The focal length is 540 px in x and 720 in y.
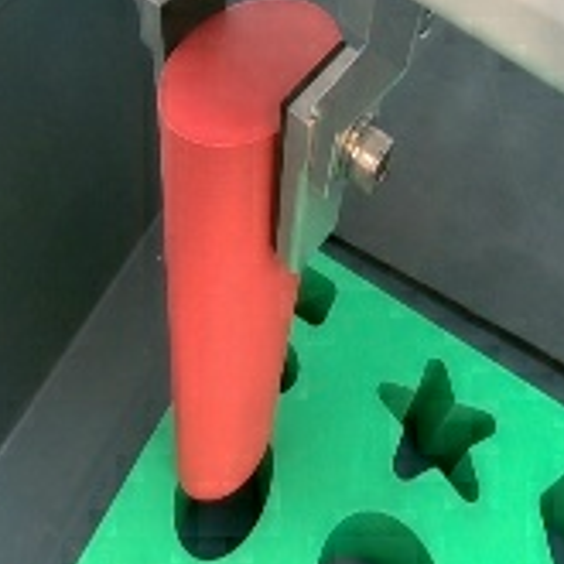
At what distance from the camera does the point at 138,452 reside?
11.33 inches

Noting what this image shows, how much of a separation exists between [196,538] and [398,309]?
13.9cm

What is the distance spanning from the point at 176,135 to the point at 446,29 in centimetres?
27.1

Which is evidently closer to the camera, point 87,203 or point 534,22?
point 534,22

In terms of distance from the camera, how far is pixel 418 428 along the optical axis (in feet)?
1.013

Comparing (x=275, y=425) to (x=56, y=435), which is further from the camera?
(x=56, y=435)

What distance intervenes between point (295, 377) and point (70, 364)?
137mm

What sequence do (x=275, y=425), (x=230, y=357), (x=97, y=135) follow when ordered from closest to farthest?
(x=230, y=357), (x=275, y=425), (x=97, y=135)

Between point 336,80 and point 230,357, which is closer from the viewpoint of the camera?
point 336,80

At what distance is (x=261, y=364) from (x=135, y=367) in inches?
6.53

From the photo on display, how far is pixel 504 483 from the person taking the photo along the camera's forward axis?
0.838 ft

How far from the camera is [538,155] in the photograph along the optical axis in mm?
336

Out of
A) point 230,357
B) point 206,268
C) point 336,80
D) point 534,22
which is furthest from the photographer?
point 230,357

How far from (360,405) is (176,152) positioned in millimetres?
174

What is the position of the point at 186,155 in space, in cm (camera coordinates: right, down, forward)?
(-2.1, -2.1, 11.4)

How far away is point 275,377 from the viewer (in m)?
0.183

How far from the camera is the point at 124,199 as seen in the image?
0.339 meters

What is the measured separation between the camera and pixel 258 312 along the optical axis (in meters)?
0.151

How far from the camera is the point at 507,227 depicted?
0.346 m

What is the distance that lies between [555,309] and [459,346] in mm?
92

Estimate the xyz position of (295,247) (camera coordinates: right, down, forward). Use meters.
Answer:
(0.003, -0.006, 0.130)

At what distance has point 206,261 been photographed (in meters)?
0.134

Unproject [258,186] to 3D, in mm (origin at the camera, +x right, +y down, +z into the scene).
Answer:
(-6, -16, 120)
